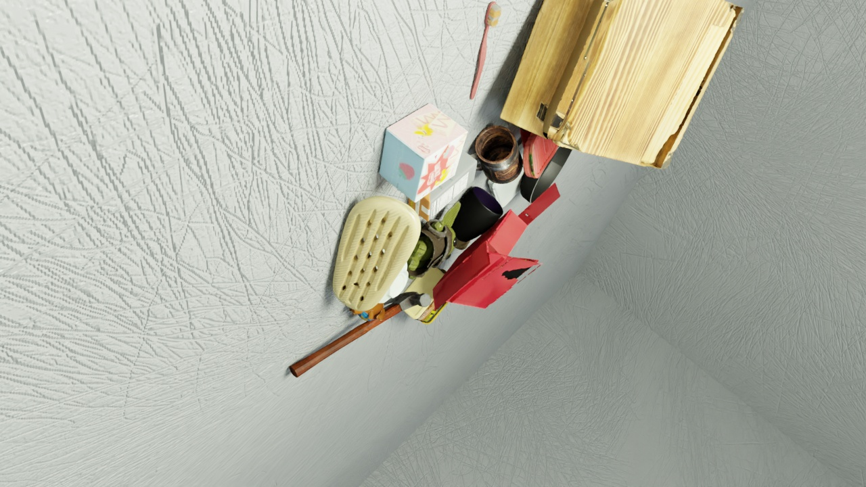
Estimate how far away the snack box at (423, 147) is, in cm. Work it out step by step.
Edges: (448, 116), (393, 185)
Physical size: about 13.0 cm
Apparent size = sqrt((448 - 393)^2 + (185 - 116)^2) = 88 px
Focal length: about 620 px
Depth = focal length * physical size / apparent size = 620 * 13.0 / 88 = 91.6 cm
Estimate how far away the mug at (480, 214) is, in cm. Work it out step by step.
Edges: (455, 239), (495, 199)
Physical size: about 12.0 cm
Apparent size = sqrt((495 - 455)^2 + (239 - 199)^2) = 57 px
Depth = focal length * physical size / apparent size = 620 * 12.0 / 57 = 130.5 cm
